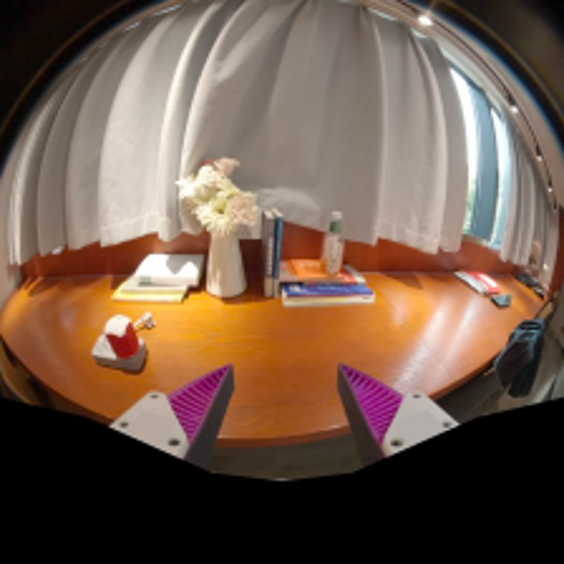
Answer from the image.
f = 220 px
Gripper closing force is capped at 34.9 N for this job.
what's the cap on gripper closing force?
The closing force is capped at 34.9 N.
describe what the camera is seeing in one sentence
A two-finger gripper faces a wooden desk with a vase of flowers, books and a few small items, in front of pale curtains.
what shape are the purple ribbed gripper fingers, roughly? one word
Triangular
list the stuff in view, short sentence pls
There are flowers in a white vase, books, a bottle, a red and white item on the desk, curtains, a window and two gripper fingers.
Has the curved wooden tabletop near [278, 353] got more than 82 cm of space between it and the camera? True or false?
false
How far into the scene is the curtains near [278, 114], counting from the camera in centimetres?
Close to 55.4 cm.
